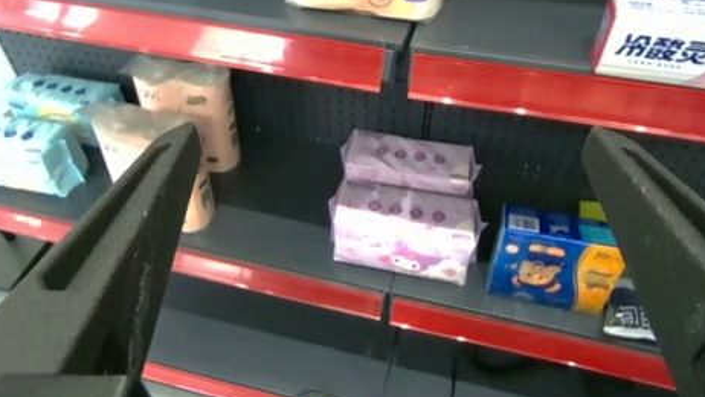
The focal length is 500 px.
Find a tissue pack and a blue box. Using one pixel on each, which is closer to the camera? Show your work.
Tissue pack: pixel (14, 153), depth ≈ 77.8 cm
Blue box: pixel (557, 260), depth ≈ 64.0 cm
Depths: 64.0 < 77.8
Closer: blue box
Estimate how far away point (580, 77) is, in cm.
41.6
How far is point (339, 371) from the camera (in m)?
0.964
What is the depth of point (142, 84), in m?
0.752
